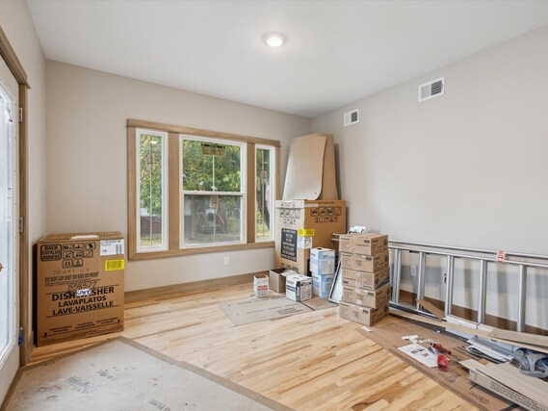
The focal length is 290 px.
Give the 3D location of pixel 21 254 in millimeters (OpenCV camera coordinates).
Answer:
(-1858, 363, 2215)

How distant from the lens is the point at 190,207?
404 centimetres

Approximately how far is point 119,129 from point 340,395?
3523 millimetres

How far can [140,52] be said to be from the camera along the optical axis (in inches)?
116

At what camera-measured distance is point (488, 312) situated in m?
2.69

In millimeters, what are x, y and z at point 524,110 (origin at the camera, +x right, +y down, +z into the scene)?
(2224, -845, 2469)

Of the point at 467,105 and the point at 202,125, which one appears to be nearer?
the point at 467,105

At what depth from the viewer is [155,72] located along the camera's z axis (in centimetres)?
340

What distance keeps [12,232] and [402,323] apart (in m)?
3.31

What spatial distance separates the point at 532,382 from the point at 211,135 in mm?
4029

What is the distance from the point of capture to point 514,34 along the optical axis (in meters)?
2.47

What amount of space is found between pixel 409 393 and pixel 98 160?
12.2ft

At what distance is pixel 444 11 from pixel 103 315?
3886 mm

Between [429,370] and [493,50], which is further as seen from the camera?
[493,50]

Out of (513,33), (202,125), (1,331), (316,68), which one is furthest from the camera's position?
(202,125)

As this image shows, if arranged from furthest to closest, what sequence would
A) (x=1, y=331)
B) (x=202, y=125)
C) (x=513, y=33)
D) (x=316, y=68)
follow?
(x=202, y=125) → (x=316, y=68) → (x=513, y=33) → (x=1, y=331)

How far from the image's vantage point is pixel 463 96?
289 cm

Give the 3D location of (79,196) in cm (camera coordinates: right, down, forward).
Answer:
(-214, -10, 329)

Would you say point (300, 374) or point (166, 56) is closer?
point (300, 374)

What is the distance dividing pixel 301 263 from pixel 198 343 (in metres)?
1.78

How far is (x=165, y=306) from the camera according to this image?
3.40 m

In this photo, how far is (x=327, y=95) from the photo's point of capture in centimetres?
403

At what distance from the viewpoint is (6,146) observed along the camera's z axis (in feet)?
6.48
